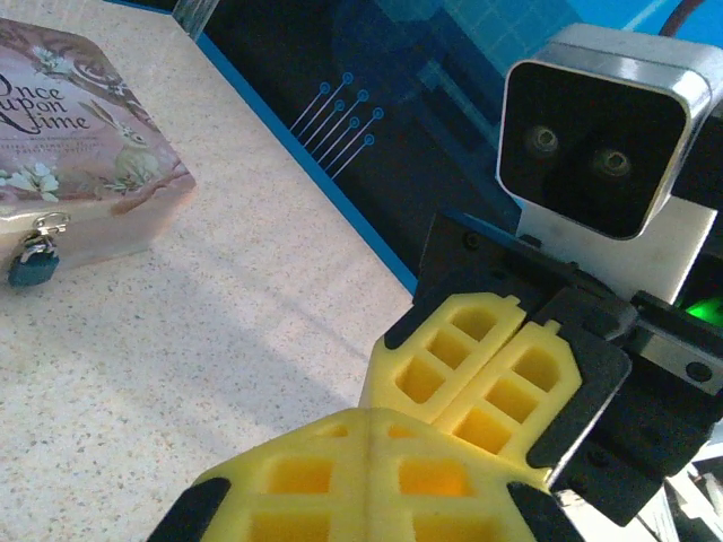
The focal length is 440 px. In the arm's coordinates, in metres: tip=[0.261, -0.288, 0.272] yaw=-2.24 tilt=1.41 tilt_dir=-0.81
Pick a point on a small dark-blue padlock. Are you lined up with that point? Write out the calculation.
Small dark-blue padlock: at (32, 265)
Where the gripper would land if lowered vertically: below the picture
Gap right in the picture ≈ -0.107 m
Gap up in the picture ≈ 0.171 m
Picture right, in the arm's axes = (cos(yaw), sin(yaw)) = (cos(-2.24), sin(-2.24)) = (-0.620, -0.784)
Picture up, in the arm's axes = (-sin(yaw), cos(yaw)) = (0.784, -0.620)
Move = gap right · picture right + gap up · picture up = -0.107 · (-0.620, -0.784) + 0.171 · (0.784, -0.620) = (0.200, -0.022) m
Target = tip + move = (0.261, -0.288) + (0.200, -0.022) = (0.461, -0.310) m
Length of the move = √(0.200² + (-0.022)²) = 0.201 m
Lined up (within 0.02 m)? 0.201 ≥ 0.02, so no
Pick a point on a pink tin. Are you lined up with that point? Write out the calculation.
Pink tin: at (79, 136)
Where the gripper would land if lowered vertically: below the picture
Gap right in the picture ≈ -0.135 m
Gap up in the picture ≈ 0.253 m
Picture right, in the arm's axes = (cos(yaw), sin(yaw)) = (cos(-2.24), sin(-2.24)) = (-0.620, -0.784)
Picture up, in the arm's axes = (-sin(yaw), cos(yaw)) = (0.784, -0.620)
Move = gap right · picture right + gap up · picture up = -0.135 · (-0.620, -0.784) + 0.253 · (0.784, -0.620) = (0.282, -0.051) m
Target = tip + move = (0.261, -0.288) + (0.282, -0.051) = (0.543, -0.339) m
Length of the move = √(0.282² + (-0.051)²) = 0.287 m
Lined up (within 0.02 m)? 0.287 ≥ 0.02, so no
